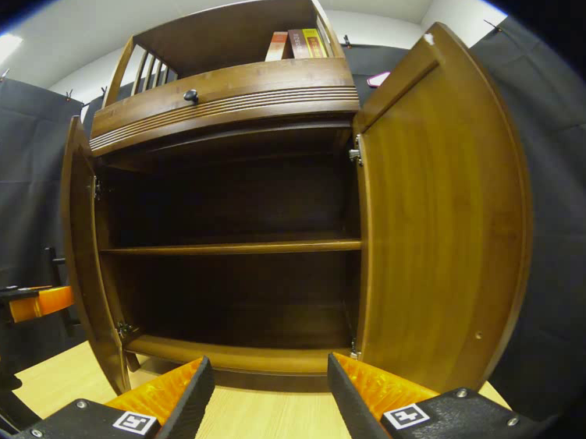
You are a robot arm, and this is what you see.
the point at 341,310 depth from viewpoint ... 73.0 centimetres
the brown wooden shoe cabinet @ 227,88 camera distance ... 38.9 centimetres
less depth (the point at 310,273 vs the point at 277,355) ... the point at 277,355
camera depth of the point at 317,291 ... 79.1 centimetres
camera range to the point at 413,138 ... 20.0 centimetres
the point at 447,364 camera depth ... 13.1 centimetres
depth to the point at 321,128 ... 39.2 centimetres
